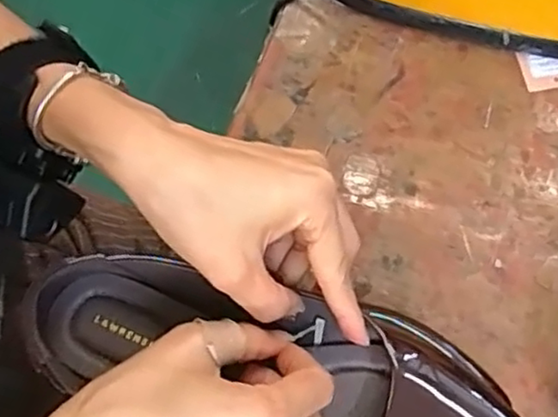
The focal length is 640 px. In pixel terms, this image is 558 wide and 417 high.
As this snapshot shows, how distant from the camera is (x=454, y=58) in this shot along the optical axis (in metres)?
0.43

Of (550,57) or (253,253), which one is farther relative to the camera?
(550,57)

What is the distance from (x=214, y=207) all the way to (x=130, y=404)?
0.279 feet

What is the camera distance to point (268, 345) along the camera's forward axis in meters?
0.31

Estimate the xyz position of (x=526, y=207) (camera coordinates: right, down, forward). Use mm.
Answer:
(154, 0, 388)

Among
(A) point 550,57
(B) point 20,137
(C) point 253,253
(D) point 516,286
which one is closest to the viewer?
(C) point 253,253

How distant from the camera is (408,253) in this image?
0.39m

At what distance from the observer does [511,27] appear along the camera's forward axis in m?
0.40

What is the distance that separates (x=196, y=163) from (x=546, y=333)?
0.732 feet

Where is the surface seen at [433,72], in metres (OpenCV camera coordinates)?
(0.105, -0.093, 0.425)

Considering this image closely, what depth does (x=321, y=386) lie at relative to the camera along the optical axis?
287mm

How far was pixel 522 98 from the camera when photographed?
40.9cm

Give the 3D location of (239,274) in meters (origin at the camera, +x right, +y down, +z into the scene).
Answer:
(-0.017, 0.029, 0.292)

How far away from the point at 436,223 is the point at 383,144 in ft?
0.20

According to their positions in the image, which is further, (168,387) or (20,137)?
(20,137)

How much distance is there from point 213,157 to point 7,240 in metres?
0.20

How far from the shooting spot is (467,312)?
1.217ft

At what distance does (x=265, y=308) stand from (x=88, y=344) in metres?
0.10

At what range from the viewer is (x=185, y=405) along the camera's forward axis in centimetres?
26.1

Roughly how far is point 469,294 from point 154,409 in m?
0.20

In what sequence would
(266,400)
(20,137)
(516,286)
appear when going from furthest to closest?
(516,286) → (20,137) → (266,400)

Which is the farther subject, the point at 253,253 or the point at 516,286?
the point at 516,286

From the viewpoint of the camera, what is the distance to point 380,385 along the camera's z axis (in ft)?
1.08
